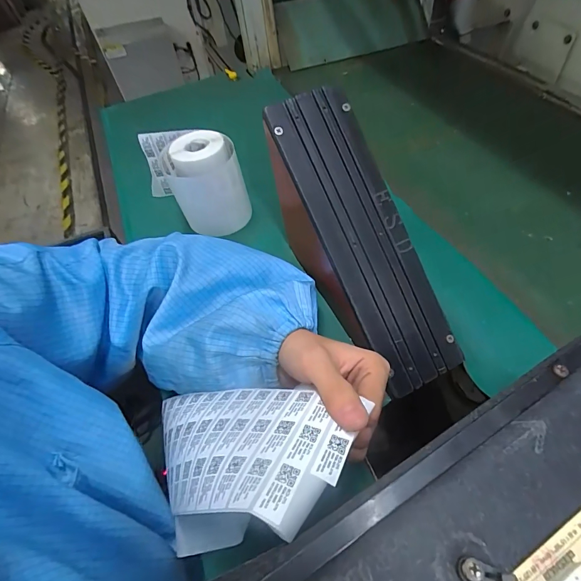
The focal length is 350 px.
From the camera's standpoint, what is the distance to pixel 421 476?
0.164 m

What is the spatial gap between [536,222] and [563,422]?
1.091ft

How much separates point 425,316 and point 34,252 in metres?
0.345

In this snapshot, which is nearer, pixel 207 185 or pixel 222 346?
pixel 222 346

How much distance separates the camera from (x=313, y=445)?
0.210 meters

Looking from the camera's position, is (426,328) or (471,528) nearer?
(471,528)

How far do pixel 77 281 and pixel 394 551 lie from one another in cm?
32.2

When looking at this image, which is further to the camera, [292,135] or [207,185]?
[207,185]

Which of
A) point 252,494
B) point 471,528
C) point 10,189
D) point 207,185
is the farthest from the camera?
point 10,189

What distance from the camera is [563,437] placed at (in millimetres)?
170

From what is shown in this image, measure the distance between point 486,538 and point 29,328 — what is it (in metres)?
0.322

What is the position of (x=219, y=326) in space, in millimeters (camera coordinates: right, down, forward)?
(-55, 28, 286)

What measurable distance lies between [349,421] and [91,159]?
1891 mm

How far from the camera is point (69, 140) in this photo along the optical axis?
1.709 metres

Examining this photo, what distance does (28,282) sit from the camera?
0.966 ft

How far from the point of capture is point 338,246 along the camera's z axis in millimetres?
304

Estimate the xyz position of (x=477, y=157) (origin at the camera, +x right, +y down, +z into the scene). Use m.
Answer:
(0.291, -0.206, 0.520)

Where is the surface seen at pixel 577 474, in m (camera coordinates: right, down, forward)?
(0.138, 0.088, 0.160)

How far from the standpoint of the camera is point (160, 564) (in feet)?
0.910

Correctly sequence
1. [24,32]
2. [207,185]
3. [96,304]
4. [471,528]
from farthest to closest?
[24,32] > [207,185] > [96,304] > [471,528]

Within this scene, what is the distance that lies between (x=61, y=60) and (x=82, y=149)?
739mm

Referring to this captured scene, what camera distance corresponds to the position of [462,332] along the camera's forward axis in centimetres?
35.5

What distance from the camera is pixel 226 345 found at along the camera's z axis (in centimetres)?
29.1
